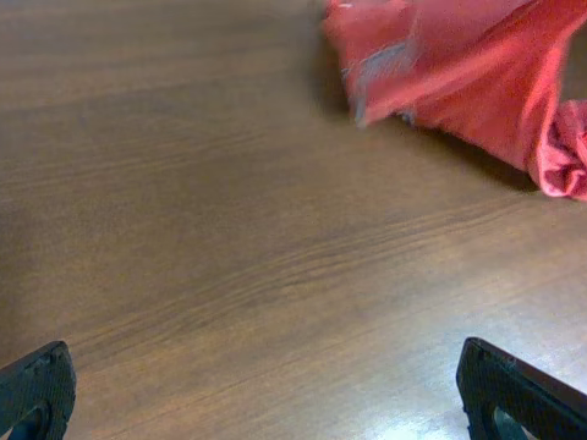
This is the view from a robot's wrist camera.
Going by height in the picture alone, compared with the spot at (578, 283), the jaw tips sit lower.
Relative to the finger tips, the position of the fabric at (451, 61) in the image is higher.
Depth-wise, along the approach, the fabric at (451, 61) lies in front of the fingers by 399 millimetres.
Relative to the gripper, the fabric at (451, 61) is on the right.
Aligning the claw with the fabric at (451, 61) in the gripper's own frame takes 202 millimetres to the right and 38 millimetres up.
